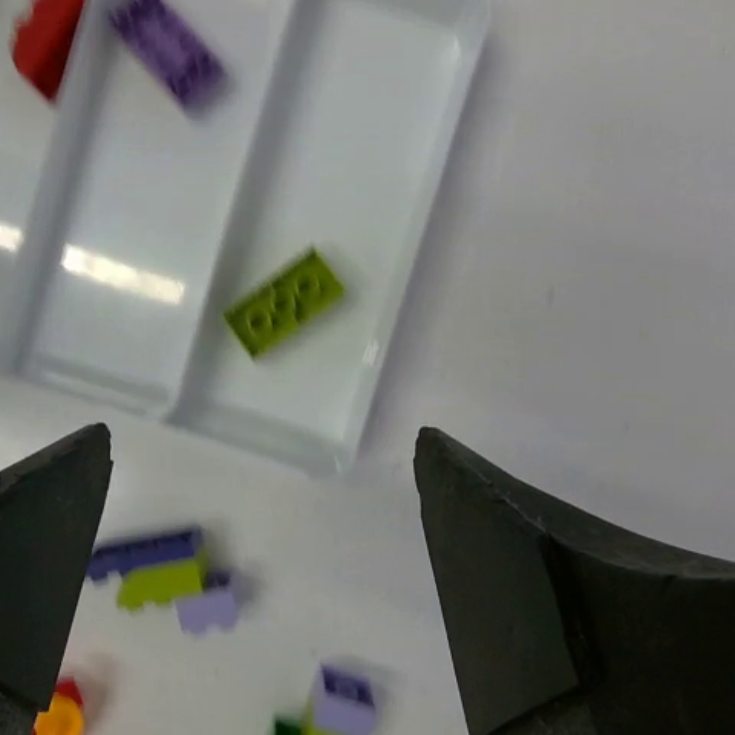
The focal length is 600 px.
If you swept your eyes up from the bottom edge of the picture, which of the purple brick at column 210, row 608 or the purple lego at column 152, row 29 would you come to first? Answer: The purple brick.
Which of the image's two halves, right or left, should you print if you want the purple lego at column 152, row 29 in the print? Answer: Left.
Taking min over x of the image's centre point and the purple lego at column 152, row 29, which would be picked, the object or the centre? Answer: The object.
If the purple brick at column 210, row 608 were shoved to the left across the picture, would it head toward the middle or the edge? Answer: The edge.
